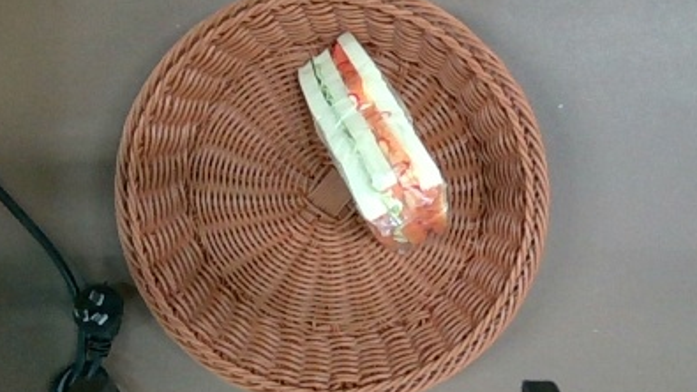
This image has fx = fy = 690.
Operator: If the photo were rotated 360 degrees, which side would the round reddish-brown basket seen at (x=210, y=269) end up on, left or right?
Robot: Left.
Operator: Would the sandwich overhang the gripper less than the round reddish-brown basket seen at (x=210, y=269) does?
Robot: Yes.
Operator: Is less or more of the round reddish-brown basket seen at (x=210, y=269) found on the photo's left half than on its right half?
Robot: More.
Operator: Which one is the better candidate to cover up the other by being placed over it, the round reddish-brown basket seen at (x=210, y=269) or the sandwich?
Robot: The round reddish-brown basket.
